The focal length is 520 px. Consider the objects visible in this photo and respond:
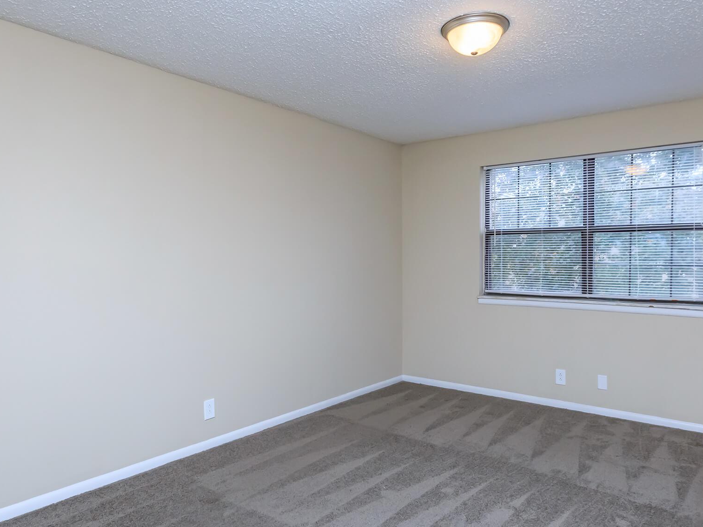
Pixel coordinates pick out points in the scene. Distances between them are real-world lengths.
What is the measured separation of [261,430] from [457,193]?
2.78 m

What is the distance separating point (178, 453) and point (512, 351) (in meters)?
2.92

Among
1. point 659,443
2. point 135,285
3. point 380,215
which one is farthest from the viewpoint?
point 380,215

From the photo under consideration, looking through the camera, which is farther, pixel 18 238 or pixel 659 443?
pixel 659 443

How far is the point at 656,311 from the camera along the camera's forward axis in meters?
3.98

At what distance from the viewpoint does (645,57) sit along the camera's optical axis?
305cm

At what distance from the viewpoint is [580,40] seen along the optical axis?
281cm

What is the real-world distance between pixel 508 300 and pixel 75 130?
3.62 meters

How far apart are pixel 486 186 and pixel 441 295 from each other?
3.64 feet

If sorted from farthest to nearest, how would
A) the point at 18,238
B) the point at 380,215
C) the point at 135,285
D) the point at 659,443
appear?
1. the point at 380,215
2. the point at 659,443
3. the point at 135,285
4. the point at 18,238

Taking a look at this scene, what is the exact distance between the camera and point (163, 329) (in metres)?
3.19

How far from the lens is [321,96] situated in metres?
3.71

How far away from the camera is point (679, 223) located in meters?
3.96

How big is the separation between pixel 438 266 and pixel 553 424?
1758 mm

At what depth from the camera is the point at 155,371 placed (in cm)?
315

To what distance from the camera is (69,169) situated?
2.74 meters

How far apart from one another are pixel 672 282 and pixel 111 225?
3945mm

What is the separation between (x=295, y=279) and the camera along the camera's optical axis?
4134mm

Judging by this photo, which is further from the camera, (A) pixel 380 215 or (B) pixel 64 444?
(A) pixel 380 215

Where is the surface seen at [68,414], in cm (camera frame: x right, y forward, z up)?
(-154, 273, -82)

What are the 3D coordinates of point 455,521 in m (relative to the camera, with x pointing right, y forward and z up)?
(0.50, 2.52, -1.26)

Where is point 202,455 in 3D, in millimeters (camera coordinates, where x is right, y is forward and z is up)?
(-981, 3331, -1258)
